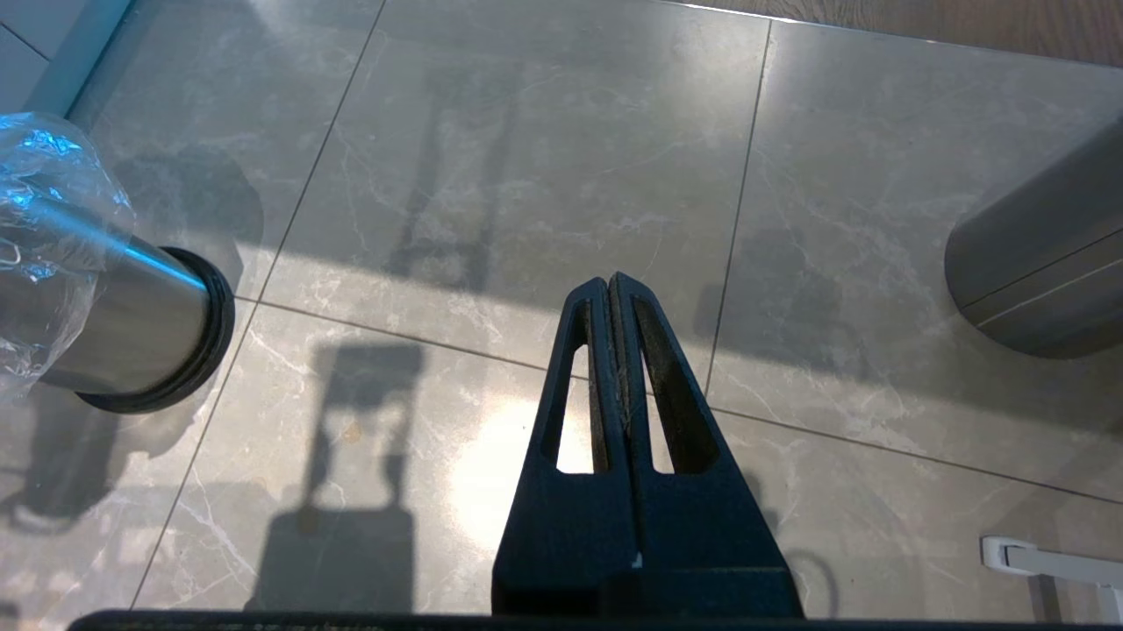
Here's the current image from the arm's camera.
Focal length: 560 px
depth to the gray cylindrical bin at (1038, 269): 0.571 meters.
